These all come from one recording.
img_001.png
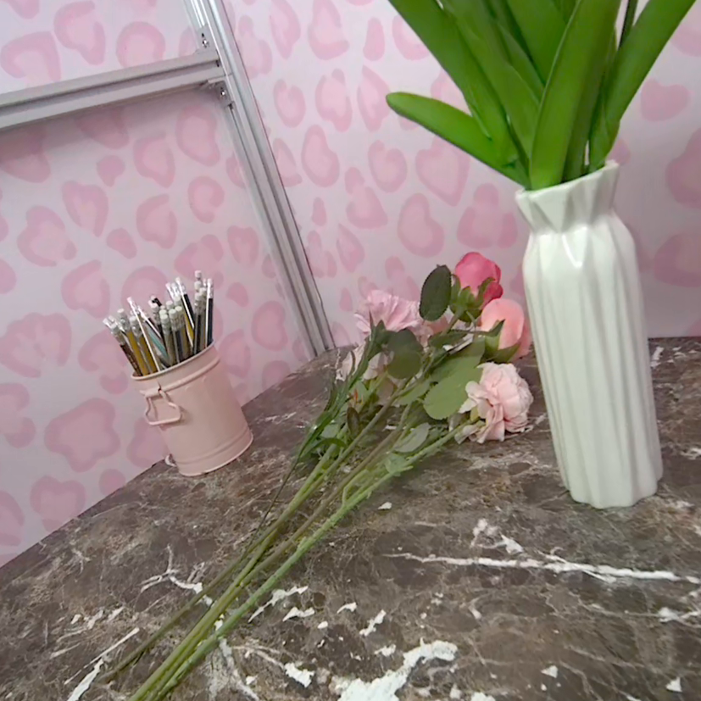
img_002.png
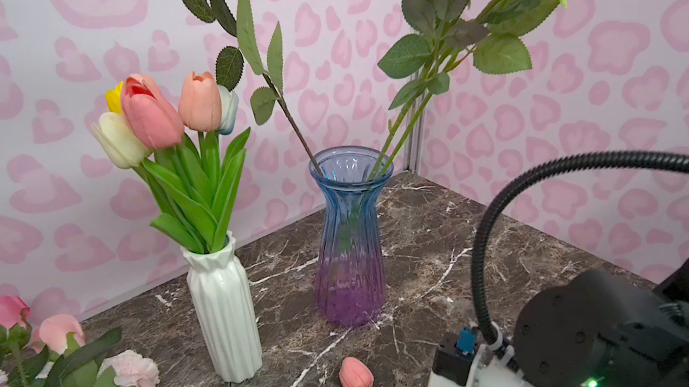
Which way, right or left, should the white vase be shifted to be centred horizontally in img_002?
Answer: Right.
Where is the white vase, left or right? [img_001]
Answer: Right.
